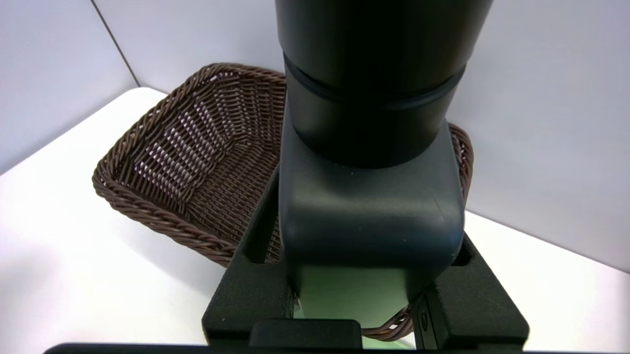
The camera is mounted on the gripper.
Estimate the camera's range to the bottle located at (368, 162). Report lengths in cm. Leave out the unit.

6.3

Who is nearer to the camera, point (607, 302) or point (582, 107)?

point (582, 107)

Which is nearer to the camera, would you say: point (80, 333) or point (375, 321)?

point (375, 321)

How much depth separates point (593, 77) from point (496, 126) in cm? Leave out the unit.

6.0

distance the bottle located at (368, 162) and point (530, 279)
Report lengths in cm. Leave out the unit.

32.6

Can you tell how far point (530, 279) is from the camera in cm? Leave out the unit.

30.5

